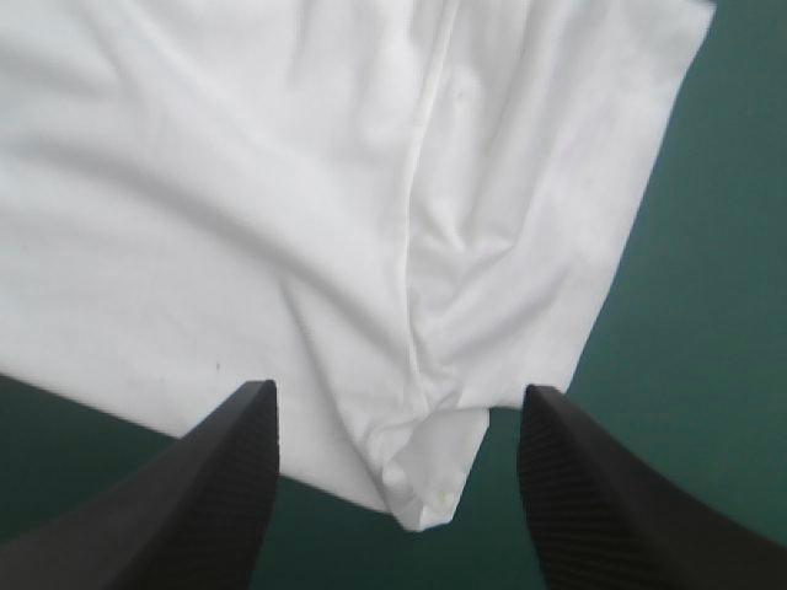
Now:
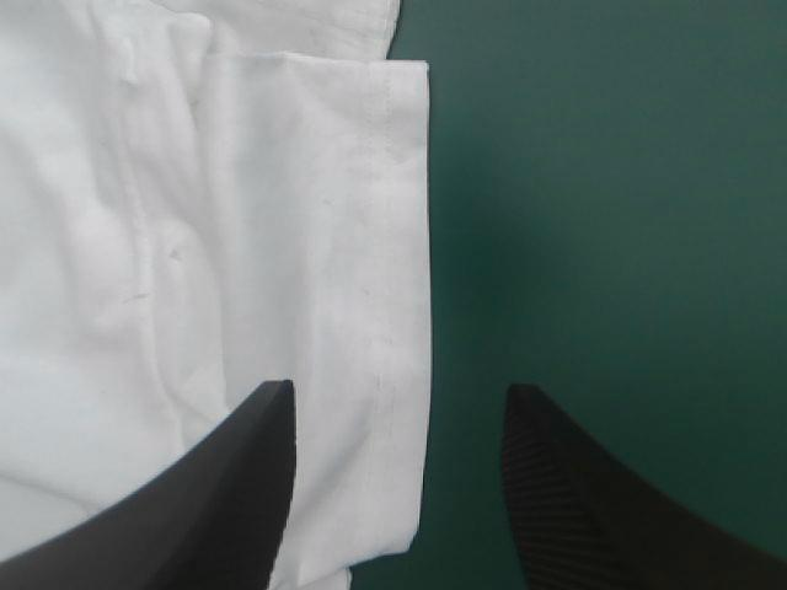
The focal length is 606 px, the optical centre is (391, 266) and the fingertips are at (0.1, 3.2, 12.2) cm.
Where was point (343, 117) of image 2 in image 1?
[634, 28]
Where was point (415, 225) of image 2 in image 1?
[649, 141]
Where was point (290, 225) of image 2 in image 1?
[553, 107]
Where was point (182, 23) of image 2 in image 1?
out of view
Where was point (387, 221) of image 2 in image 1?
[629, 130]
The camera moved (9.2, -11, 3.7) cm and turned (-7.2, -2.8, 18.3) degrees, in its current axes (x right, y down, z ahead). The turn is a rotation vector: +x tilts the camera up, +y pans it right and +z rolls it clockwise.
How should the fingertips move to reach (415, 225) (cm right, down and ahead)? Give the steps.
Same point in image 1: (649, 141)
Lens distortion: small
Corrected for the turn = (649, 141) rotated by (7.2, 2.8, -18.3) degrees = (628, -29)
Disparity in y = -29 − 225 = -254 px
Pixels from centre = -29 − 266 = -295 px
Depth = (focal length × move down − pixels from centre × move ahead) ÷ disparity = (606 × (-11) − (-295) × 3.7) ÷ (-254) = (-6666 − (-1091.5)) ÷ (-254) = -5574.5 ÷ (-254) = 21.9 cm
Right of the camera = (x − centre x) × depth ÷ focal length = (415 − 391) × 21.9 ÷ 606 = 0.9 cm
Down from the camera = (y − centre y) × depth ÷ focal length = (225 − 266) × 21.9 ÷ 606 = -1.5 cm
From the fingertips = (right, down, depth) − fingertips = (0.9, -1.5, 21.9) − (0.1, 3.2, 12.2) = (0.8, -4.7, 9.7) cm
Would closing now pinch that exact spot? no
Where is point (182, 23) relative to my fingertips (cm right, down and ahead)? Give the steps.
Same point in image 1: out of view, so can't triangulate
Depth by eye ≈ 22.8 cm
Right of the camera ≈ -7.8 cm
Down from the camera ≈ -9.0 cm
From the fingertips = (right, down, depth) − fingertips = (-7.8, -9.0, 22.8) − (0.1, 3.2, 12.2) = (-7.9, -12.2, 10.6) cm
Would closing now pinch that exact spot? no
